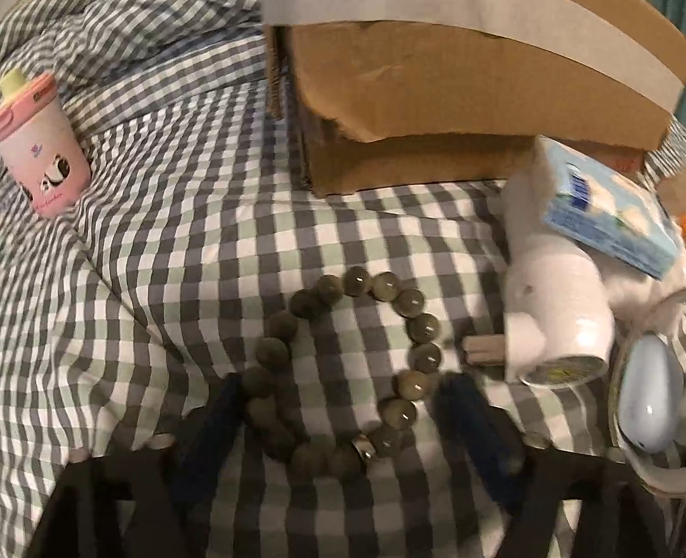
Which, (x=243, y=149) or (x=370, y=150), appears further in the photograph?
(x=243, y=149)

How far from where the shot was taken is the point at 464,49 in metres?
0.091

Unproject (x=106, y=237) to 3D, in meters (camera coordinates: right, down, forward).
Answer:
(-0.150, -0.028, 0.158)

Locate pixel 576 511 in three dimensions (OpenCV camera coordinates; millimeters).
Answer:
(87, 84, 67)

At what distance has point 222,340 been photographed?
0.388ft

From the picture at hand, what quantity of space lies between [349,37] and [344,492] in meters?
0.154

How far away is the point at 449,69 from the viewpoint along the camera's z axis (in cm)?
9.9

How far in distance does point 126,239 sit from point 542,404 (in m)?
0.224

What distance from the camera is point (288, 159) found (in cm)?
18.8

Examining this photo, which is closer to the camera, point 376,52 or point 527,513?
point 527,513

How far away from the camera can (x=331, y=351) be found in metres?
0.114

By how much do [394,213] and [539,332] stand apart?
0.088 metres

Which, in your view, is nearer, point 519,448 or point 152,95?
point 519,448

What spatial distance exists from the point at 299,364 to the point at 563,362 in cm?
9.3

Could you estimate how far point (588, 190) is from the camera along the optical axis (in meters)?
0.087

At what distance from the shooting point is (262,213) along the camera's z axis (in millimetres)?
156

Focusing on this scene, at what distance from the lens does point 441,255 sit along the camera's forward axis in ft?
0.436
